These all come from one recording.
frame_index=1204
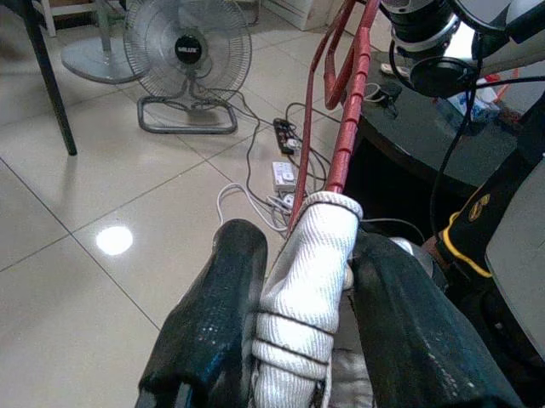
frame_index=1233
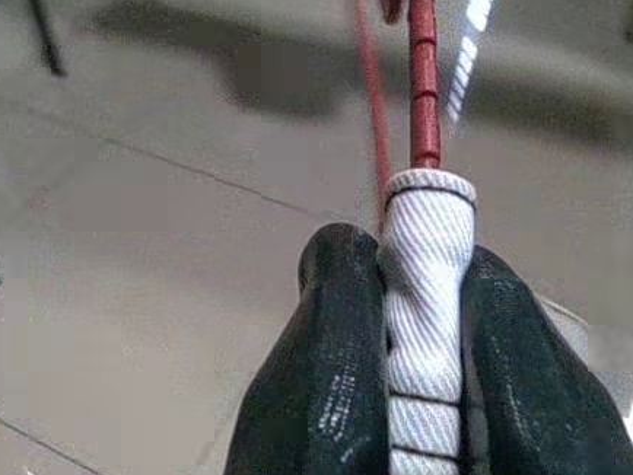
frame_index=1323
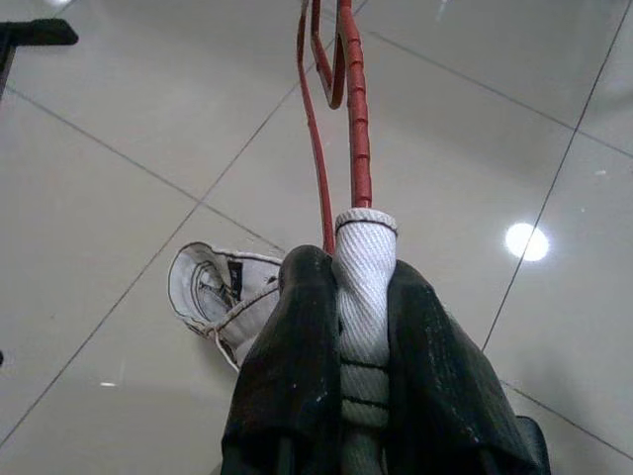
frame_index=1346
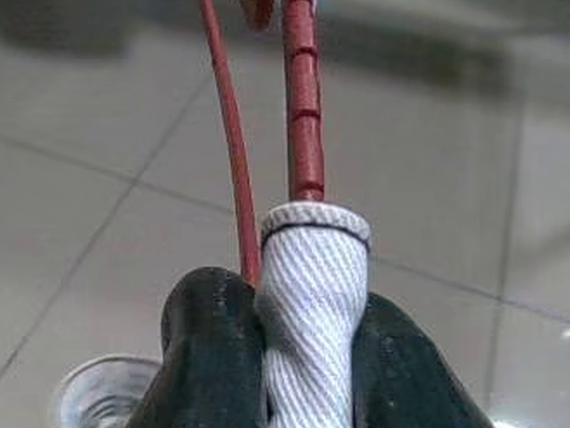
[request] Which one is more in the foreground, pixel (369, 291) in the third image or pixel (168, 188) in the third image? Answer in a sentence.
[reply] Between pixel (369, 291) in the third image and pixel (168, 188) in the third image, the one closer to the camera is pixel (369, 291) in the third image.
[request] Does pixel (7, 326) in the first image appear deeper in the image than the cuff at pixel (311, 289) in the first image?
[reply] Yes
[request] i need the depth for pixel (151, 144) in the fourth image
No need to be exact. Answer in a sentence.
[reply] By my estimate, pixel (151, 144) in the fourth image is 1.11m from the camera.
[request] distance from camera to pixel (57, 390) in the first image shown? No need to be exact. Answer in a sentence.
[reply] Pixel (57, 390) in the first image shown has a depth from the camera of 0.81m.
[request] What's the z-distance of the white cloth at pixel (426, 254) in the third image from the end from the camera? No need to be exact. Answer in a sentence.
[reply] Along the camera's viewing axis, the white cloth at pixel (426, 254) in the third image from the end is 0.08m out.
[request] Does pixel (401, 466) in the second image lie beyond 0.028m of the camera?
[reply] Yes
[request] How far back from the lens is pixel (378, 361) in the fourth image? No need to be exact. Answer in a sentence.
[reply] The camera sees pixel (378, 361) in the fourth image at a depth of 0.07m.
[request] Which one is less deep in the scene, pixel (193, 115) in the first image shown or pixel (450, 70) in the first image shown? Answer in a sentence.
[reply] Comparing pixel (193, 115) in the first image shown and pixel (450, 70) in the first image shown, the smaller distance from the camera belongs to pixel (450, 70) in the first image shown.
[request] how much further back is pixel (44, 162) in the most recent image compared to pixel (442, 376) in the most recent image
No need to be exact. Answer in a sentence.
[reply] The difference in camera distance, pixel (44, 162) in the most recent image minus pixel (442, 376) in the most recent image, is 0.98m.
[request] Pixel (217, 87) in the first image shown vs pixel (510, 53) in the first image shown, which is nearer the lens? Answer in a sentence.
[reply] Of the two, pixel (217, 87) in the first image shown and pixel (510, 53) in the first image shown, the one nearest the camera is pixel (510, 53) in the first image shown.
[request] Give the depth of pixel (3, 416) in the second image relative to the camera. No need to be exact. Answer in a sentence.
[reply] The estimated depth of pixel (3, 416) in the second image from the camera is 0.90m.
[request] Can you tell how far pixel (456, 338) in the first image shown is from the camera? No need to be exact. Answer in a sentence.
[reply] The estimated depth of pixel (456, 338) in the first image shown from the camera is 0.06m.
